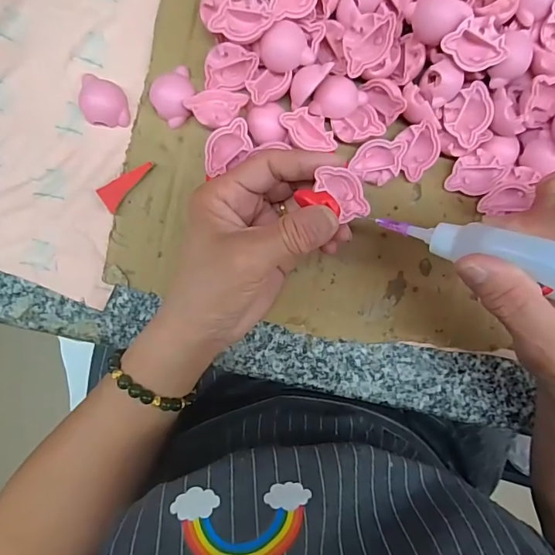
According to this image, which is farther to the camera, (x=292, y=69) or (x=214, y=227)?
(x=292, y=69)

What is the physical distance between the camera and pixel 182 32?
0.283m

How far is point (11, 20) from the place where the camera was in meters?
0.279

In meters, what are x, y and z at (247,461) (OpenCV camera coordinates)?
(-0.016, 0.099, 0.239)

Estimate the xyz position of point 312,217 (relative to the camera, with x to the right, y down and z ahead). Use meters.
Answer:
(0.018, -0.030, 0.221)

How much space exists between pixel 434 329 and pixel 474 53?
0.175 m

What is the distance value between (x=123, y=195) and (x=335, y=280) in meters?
0.149

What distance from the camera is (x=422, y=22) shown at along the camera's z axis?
26.0cm

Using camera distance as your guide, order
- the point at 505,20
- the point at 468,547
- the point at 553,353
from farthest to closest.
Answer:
the point at 505,20 → the point at 468,547 → the point at 553,353

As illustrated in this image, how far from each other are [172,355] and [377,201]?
0.548ft

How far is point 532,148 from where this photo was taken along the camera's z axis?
0.290m

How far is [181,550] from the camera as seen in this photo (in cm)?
20.4

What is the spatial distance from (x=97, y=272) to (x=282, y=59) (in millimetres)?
176

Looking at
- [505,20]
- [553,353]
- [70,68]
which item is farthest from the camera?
[70,68]

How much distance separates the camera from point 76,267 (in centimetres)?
28.7

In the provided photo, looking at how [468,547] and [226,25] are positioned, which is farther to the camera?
[226,25]

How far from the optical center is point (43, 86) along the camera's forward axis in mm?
281

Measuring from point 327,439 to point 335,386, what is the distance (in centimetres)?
5.7

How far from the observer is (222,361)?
30.1cm

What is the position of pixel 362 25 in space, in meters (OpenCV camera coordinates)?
(0.048, -0.144, 0.253)

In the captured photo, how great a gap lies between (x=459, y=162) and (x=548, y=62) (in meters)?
0.073

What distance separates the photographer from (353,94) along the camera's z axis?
277 mm

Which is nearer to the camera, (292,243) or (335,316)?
(292,243)
